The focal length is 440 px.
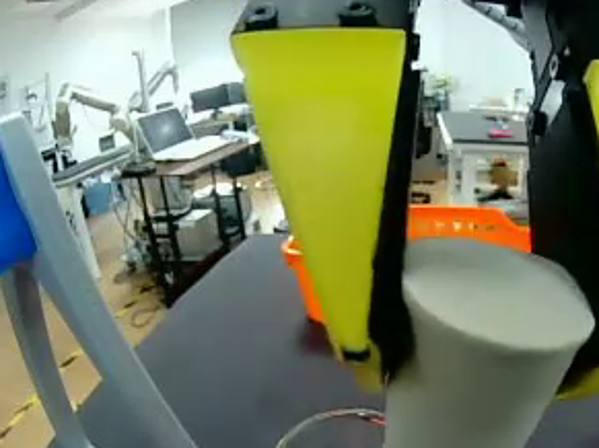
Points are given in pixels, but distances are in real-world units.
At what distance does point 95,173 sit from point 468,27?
4047 mm

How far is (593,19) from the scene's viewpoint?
76mm

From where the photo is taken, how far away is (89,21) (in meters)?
4.718

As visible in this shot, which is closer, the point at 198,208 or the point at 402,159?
the point at 402,159

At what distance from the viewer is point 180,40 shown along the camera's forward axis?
5821 mm

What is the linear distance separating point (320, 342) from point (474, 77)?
491.5 centimetres

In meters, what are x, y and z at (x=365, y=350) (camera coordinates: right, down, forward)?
(0.011, 0.022, 0.072)

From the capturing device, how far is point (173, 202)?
9.589 feet

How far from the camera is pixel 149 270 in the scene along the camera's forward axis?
2.750 metres

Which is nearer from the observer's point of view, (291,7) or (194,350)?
(291,7)

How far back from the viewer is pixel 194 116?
231.73 inches

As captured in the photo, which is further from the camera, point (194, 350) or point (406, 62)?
point (194, 350)

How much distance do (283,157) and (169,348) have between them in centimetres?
43.2

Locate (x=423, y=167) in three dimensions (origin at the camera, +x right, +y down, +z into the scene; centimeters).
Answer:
(108.1, -53.0, 381.7)

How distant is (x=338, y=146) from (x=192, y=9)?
21.431 feet

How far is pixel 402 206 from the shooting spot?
7.6cm

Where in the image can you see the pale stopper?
(474, 372)

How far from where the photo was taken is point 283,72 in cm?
8.6
